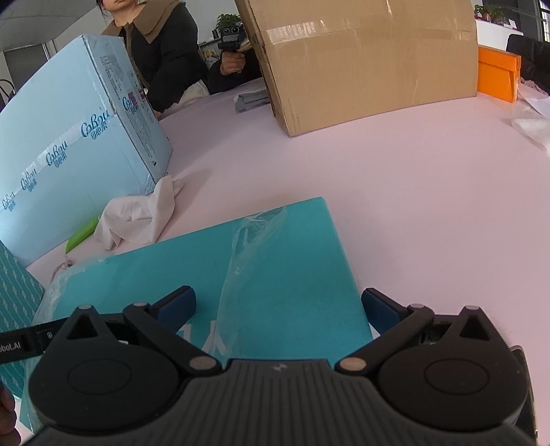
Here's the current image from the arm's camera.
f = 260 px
Identify whichever of the spot at <260, 204> and the spot at <298, 339> lies farther from the camera. Answer in a sentence.
=> My answer is the spot at <260, 204>.
camera to the spot at <127, 230> distance pls
Tell me briefly.
=> 0.278 meters or so.
What's the as-the-crow-flies distance from the spot at <341, 117> to the spot at <298, 339>? Tell me briefly.
=> Just about 0.325 meters.
